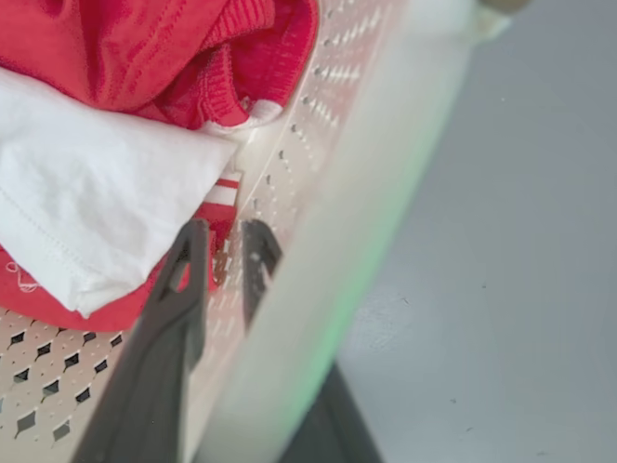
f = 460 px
The depth of the spot at (151, 4) is 0.150 m.
The camera sees the spot at (33, 154) at a depth of 0.148 m.
The spot at (292, 5) sits 0.171 m from the camera.
The z-distance from the camera to the spot at (74, 219) is 0.152 m.
Seen from the camera, the spot at (62, 295) lies at a depth of 0.156 m.
